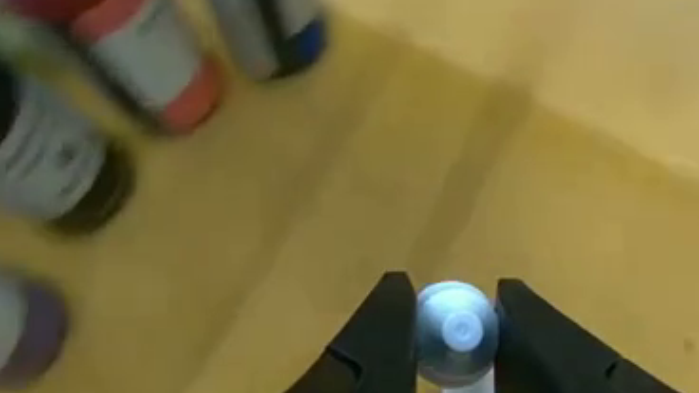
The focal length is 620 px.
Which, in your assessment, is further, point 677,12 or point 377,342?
point 677,12

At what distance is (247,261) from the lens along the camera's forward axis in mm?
186

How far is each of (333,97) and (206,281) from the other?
69 millimetres

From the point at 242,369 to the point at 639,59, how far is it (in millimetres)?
158

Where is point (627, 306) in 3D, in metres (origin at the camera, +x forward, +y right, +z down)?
(0.172, 0.082, 0.032)

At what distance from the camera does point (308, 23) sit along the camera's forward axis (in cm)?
17.7

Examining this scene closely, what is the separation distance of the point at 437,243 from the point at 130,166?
0.096 metres

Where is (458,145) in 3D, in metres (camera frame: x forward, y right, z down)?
(0.190, 0.034, -0.016)

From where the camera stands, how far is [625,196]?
18.1 centimetres

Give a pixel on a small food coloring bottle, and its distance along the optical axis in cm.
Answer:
[454, 331], 9.0 cm

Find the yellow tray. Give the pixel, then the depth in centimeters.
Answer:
(660, 183), 18.1 centimeters

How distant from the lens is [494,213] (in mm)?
183

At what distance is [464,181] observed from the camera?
0.187 metres

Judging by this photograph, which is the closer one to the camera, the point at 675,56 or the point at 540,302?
the point at 540,302

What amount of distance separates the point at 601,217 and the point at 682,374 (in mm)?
51

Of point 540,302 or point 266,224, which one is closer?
point 540,302

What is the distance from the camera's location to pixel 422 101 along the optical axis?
19.5 centimetres

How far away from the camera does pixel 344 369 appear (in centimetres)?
7.3

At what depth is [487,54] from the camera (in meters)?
0.198
